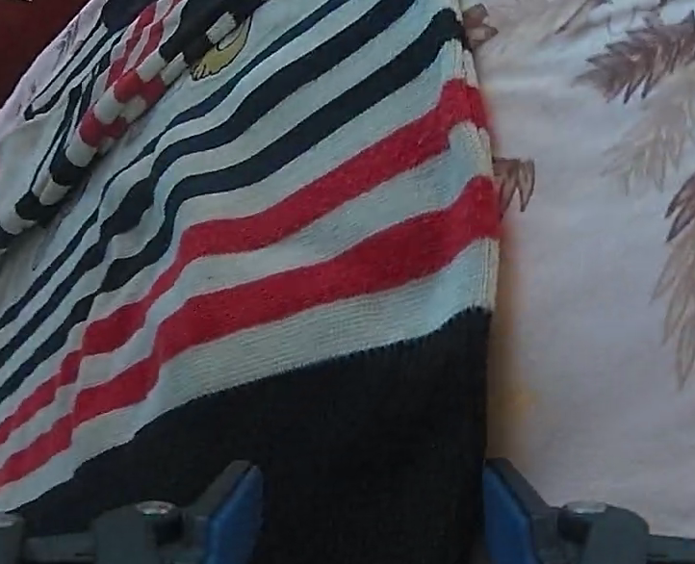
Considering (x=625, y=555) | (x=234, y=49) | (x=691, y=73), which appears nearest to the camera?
(x=625, y=555)

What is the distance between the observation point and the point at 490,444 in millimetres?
166

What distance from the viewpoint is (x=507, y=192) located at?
7.85 inches

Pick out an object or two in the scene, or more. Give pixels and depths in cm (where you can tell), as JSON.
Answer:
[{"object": "red heart-shaped wall decoration", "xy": [6, 14], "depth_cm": 183.0}, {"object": "navy hem", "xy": [372, 457]}]

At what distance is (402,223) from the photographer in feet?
0.71

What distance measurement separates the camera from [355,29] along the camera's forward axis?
0.939 feet

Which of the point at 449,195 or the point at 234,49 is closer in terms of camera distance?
the point at 449,195

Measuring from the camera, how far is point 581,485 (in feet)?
0.48

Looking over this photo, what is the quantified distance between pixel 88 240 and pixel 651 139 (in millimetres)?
305

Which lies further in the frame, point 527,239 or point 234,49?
point 234,49

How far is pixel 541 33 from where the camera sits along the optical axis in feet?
0.73

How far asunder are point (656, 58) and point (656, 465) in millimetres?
115

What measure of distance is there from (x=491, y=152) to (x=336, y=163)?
0.06 m

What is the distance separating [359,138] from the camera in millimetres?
250

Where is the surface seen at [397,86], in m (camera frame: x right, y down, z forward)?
(0.017, -0.070, 0.249)

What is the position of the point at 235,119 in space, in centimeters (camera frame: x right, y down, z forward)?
(-5.1, -7.3, 31.6)

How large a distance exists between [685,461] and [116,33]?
562 mm

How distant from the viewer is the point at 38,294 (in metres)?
0.42
